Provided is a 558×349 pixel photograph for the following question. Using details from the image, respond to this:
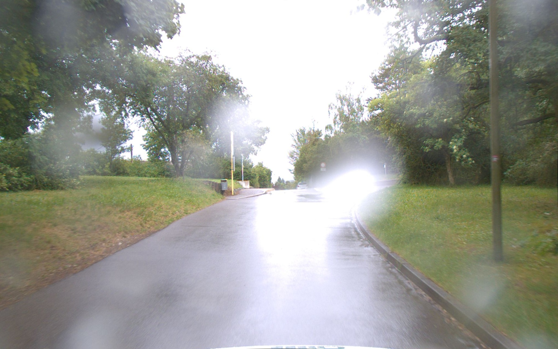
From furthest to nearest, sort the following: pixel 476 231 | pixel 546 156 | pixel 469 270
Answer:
1. pixel 546 156
2. pixel 476 231
3. pixel 469 270

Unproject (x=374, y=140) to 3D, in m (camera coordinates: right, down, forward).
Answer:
(10.04, -3.32, 52.03)

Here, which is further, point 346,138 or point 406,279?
point 346,138

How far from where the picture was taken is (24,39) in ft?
29.3

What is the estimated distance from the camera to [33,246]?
24.4ft

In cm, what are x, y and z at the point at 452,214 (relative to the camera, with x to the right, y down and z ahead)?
(399, 96, 1109)

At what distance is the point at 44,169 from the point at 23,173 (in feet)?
2.41

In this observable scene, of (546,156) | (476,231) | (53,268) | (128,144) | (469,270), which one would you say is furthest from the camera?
(128,144)

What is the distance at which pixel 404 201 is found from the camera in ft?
50.1

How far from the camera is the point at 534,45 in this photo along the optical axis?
1068 centimetres

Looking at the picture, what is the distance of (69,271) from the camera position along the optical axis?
23.0 feet

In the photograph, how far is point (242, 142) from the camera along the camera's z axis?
47950 millimetres

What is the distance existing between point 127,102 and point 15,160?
6.93m

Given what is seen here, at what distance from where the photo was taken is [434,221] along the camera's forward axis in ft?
32.3

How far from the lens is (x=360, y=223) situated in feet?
42.8

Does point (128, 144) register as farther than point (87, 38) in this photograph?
Yes

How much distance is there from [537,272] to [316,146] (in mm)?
52212

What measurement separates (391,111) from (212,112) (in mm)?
9369

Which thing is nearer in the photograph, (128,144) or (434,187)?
(434,187)

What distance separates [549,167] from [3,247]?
795 inches

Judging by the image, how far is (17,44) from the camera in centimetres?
939

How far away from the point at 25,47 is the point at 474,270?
355 inches

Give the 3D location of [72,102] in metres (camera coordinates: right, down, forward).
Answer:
(-8.49, -2.64, 18.84)
